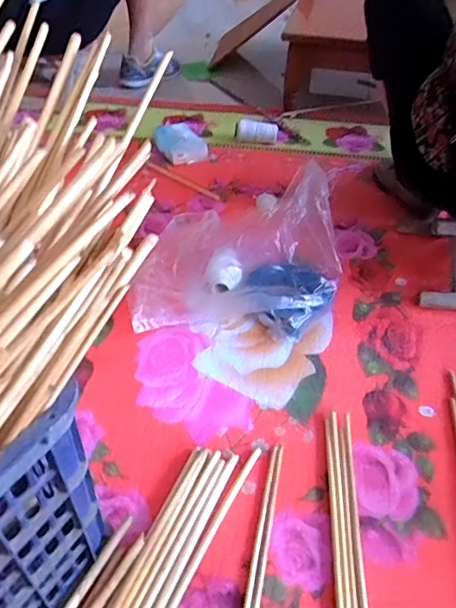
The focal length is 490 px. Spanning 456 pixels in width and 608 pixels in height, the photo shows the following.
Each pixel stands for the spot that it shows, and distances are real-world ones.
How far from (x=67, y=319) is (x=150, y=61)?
1.476 m

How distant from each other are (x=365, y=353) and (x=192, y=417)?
29.9 centimetres

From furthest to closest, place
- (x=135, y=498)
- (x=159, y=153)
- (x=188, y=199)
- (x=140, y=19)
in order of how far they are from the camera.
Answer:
(x=140, y=19)
(x=159, y=153)
(x=188, y=199)
(x=135, y=498)

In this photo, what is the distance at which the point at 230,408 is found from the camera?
0.703 metres

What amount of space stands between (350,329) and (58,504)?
0.554 meters

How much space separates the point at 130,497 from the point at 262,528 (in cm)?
16.4

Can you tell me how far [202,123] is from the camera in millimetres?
1393

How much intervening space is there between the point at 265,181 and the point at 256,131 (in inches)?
6.76

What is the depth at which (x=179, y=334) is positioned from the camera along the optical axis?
2.604 feet

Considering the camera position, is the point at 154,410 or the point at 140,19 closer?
the point at 154,410

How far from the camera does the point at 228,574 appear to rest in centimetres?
54.0

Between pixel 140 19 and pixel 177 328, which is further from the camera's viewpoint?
pixel 140 19

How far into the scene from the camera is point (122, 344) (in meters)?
0.782

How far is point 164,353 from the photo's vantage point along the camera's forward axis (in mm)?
768

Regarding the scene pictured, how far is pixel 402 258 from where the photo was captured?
3.172ft

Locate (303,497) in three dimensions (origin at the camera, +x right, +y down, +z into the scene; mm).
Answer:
(94, 240, 606)

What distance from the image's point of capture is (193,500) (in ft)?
1.938

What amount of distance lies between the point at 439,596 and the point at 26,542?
438 millimetres

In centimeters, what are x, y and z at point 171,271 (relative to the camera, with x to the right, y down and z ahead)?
(-10.2, -5.8, 87.7)

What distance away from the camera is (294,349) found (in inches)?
30.89

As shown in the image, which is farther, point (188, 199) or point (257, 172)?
point (257, 172)

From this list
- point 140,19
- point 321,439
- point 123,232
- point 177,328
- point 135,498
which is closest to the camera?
point 123,232

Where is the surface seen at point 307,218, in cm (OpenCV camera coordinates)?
(13.0, -13.9, 79.7)
